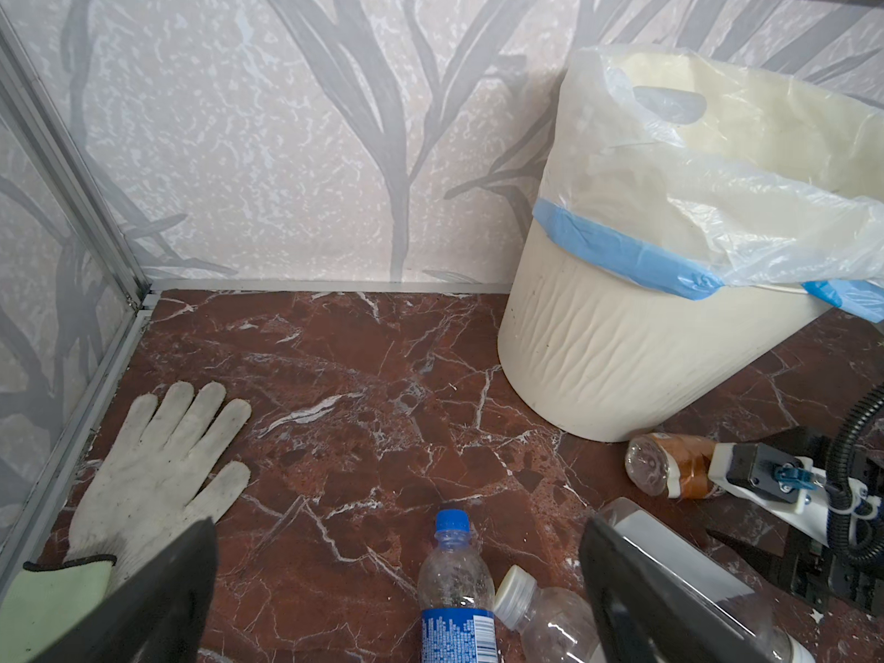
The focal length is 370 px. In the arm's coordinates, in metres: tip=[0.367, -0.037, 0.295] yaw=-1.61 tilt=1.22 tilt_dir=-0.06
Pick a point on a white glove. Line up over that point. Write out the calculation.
White glove: pixel (156, 458)
Spot straight below the gripper: (371, 655)
Gap right in the picture ≈ -0.222 m
Gap up in the picture ≈ 0.143 m
Picture right, in the arm's axes = (cos(yaw), sin(yaw)) = (cos(-1.61), sin(-1.61)) = (-0.039, -0.999)
Picture up, in the arm's axes = (-sin(yaw), cos(yaw)) = (0.999, -0.039)
Move = gap right * picture right + gap up * picture up = -0.222 * (-0.039, -0.999) + 0.143 * (0.999, -0.039) = (0.152, 0.216) m
Goal = tip + move = (0.367, -0.037) + (0.152, 0.216) = (0.519, 0.179) m
Distance to move = sqrt(0.152^2 + 0.216^2) = 0.264 m
Already lined up (within 0.02 m)? 0.264 >= 0.02, so no
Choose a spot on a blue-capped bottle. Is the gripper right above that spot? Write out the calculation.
Blue-capped bottle: pixel (456, 573)
Spot straight below the gripper: (371, 655)
Gap right in the picture ≈ 0.063 m
Gap up in the picture ≈ 0.043 m
Picture right, in the arm's axes = (cos(yaw), sin(yaw)) = (cos(-1.61), sin(-1.61)) = (-0.039, -0.999)
Picture up, in the arm's axes = (-sin(yaw), cos(yaw)) = (0.999, -0.039)
Move = gap right * picture right + gap up * picture up = 0.063 * (-0.039, -0.999) + 0.043 * (0.999, -0.039) = (0.040, -0.065) m
Goal = tip + move = (0.367, -0.037) + (0.040, -0.065) = (0.407, -0.102) m
Distance to move = sqrt(0.040^2 + (-0.065)^2) = 0.076 m
Lined up (within 0.02 m)? 0.076 >= 0.02, so no
